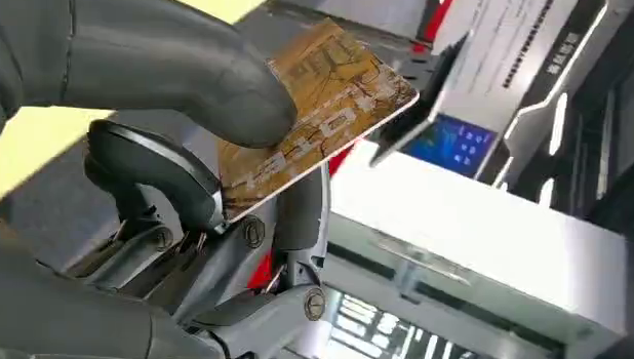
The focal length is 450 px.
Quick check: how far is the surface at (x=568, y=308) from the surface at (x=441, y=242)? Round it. 90 centimeters
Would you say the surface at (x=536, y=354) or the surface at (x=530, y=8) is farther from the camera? the surface at (x=530, y=8)
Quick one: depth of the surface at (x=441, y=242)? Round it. 321 centimeters
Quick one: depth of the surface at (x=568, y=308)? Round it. 296 centimeters
